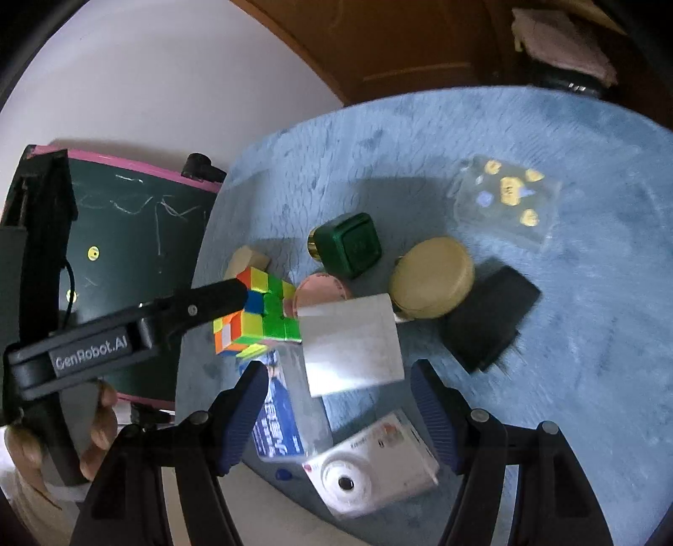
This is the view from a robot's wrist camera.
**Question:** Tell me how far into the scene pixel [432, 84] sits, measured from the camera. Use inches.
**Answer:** 32.4 in, roughly.

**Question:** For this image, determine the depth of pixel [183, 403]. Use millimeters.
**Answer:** That's 317 mm.

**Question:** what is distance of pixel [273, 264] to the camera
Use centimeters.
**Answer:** Its depth is about 24.6 cm.

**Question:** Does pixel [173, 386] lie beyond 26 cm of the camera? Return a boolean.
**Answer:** True

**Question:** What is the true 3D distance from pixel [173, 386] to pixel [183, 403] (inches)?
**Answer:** About 7.6 in apart.

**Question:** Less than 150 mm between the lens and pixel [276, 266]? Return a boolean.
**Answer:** False

